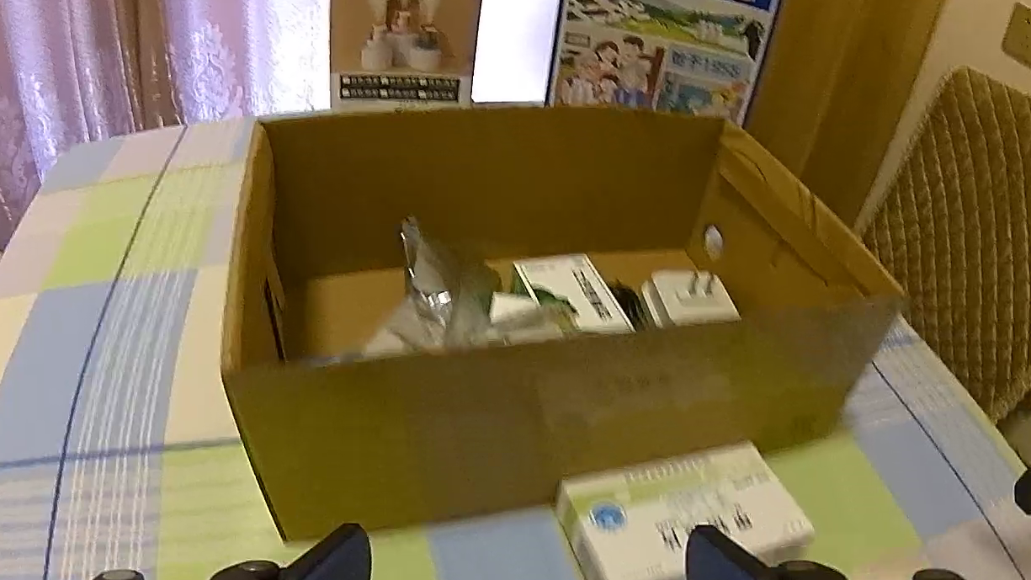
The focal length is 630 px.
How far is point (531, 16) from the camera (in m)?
1.114
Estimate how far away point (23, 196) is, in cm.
112.2
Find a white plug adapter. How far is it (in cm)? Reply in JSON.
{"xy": [689, 296], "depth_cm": 42.3}
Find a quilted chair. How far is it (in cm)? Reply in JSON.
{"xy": [997, 242], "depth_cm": 71.4}
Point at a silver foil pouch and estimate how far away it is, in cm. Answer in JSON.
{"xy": [427, 272], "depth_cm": 34.8}
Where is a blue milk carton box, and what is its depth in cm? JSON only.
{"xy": [669, 7], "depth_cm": 54.0}
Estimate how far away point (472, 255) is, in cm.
45.4
